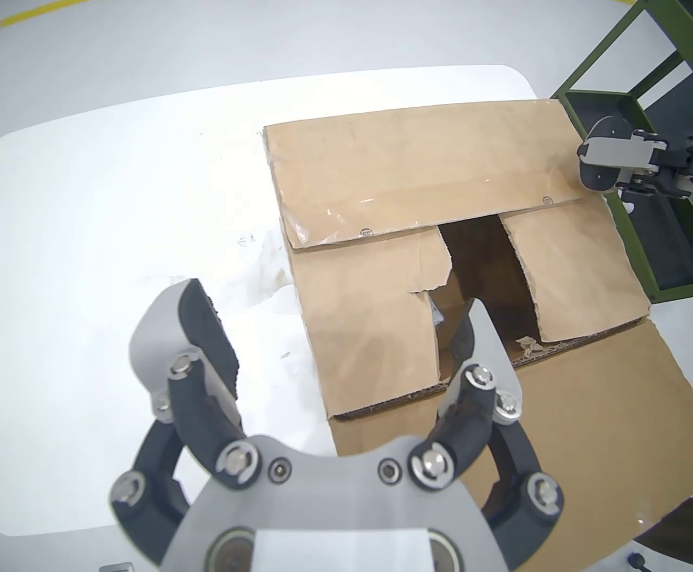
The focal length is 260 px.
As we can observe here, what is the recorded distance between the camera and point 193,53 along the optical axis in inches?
40.29

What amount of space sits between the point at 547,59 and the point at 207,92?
6.591 ft

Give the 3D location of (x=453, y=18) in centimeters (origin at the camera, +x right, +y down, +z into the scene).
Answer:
(66.5, -155.6, 135.6)

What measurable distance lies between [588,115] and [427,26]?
1.053 metres

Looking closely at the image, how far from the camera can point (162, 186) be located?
364 millimetres

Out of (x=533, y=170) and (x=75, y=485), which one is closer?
(x=533, y=170)

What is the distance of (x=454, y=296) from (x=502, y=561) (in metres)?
0.350

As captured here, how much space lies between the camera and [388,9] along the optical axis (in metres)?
1.302

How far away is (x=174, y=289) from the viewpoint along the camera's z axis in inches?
3.70

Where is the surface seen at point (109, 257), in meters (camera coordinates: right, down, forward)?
(-0.310, -0.043, 0.336)

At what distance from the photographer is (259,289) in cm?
34.7

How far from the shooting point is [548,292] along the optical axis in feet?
0.658

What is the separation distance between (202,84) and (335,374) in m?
1.299

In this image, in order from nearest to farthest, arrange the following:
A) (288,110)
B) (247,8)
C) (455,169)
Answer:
(455,169)
(288,110)
(247,8)

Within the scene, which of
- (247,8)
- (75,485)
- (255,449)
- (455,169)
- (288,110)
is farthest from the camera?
(247,8)

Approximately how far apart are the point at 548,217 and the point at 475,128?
10.2 centimetres

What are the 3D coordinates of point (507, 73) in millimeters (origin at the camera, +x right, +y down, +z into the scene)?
(335, -427, 474)

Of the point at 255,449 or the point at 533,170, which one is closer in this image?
the point at 255,449

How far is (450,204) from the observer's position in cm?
20.7

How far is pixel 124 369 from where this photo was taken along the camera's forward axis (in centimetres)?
31.0

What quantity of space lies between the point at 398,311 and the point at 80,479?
42.1 cm

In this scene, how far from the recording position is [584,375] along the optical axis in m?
0.184

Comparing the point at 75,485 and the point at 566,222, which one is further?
the point at 75,485
